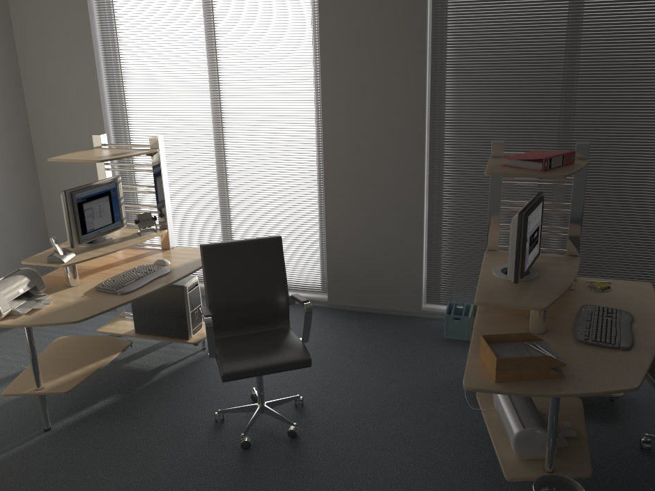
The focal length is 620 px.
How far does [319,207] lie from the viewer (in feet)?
16.8

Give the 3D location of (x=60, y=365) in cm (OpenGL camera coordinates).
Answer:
(-165, -75, -385)

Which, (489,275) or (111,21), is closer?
(489,275)

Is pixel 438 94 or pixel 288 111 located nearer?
pixel 438 94

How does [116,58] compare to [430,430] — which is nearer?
[430,430]

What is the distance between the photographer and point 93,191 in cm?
408

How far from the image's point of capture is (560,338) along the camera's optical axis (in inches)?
119

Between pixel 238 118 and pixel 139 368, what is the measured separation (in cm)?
212

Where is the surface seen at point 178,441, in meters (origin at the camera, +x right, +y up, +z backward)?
(-0.85, -1.12, -3.54)

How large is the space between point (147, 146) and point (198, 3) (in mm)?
1430

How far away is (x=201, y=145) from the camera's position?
5.38m

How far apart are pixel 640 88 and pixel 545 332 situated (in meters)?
2.09

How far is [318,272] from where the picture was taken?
5.28 meters

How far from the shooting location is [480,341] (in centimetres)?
284

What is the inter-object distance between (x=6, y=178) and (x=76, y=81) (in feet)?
3.46

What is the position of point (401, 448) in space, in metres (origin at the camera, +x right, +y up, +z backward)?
(0.41, -1.12, -3.42)

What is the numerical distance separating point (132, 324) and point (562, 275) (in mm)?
3131

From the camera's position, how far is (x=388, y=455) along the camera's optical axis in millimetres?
3362

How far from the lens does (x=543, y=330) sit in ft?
10.1

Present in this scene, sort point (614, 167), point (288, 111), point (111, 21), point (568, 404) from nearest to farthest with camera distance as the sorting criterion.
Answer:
point (568, 404), point (614, 167), point (288, 111), point (111, 21)

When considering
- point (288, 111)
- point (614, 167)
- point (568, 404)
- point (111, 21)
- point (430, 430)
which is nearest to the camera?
point (568, 404)

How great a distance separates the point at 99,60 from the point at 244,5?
4.71ft

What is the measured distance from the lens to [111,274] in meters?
4.09
